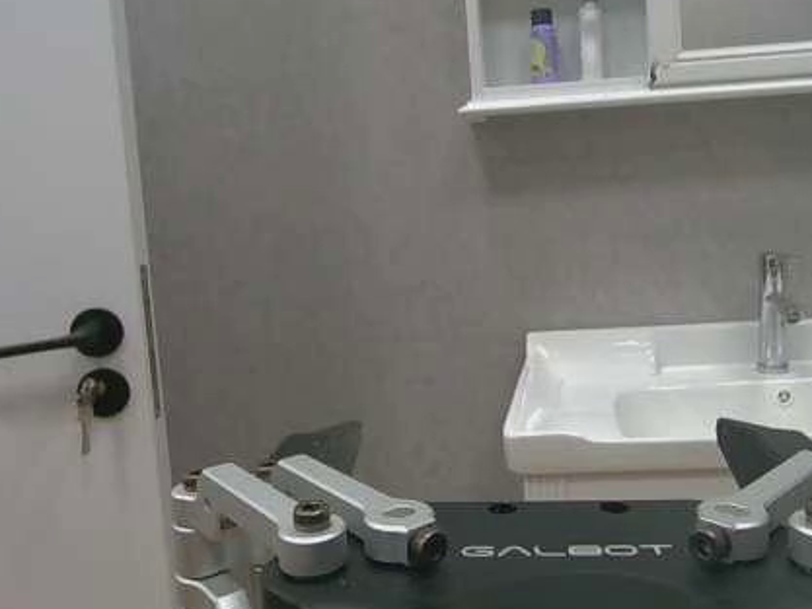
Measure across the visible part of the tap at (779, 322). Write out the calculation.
Real size ~ 19.1 cm
Edge pixels: (777, 373), (782, 254)
Size in pixels = sqrt((782 - 777)**2 + (373 - 254)**2) = 119 px
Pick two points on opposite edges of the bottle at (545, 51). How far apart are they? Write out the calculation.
Real size ~ 11.9 cm
Edge pixels: (545, 8), (545, 82)
Size in pixels = 82 - 8 = 74 px
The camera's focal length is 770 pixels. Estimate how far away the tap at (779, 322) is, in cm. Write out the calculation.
Depth = focal length * real size / size in pixels = 770 * 19.1 / 119 = 123.6 cm
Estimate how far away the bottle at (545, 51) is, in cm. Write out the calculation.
Depth = focal length * real size / size in pixels = 770 * 11.9 / 74 = 123.8 cm
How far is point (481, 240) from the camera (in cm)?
132.5
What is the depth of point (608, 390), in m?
1.179
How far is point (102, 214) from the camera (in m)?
0.780
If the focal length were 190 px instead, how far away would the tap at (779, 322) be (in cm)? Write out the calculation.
Depth = focal length * real size / size in pixels = 190 * 19.1 / 119 = 30.5 cm
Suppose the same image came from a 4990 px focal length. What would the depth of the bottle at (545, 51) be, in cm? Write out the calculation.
Depth = focal length * real size / size in pixels = 4990 * 11.9 / 74 = 802.4 cm
